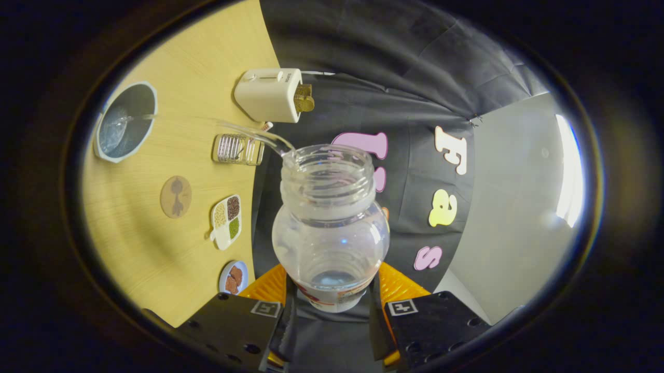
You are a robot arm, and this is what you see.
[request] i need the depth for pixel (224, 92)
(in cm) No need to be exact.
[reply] 26 centimeters
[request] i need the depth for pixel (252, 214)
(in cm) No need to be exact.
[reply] 71 centimeters
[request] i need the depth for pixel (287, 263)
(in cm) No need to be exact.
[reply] 8 centimeters
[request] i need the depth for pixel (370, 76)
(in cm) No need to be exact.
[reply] 71 centimeters
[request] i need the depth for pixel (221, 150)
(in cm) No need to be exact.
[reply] 31 centimeters
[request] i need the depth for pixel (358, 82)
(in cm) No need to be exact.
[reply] 76 centimeters
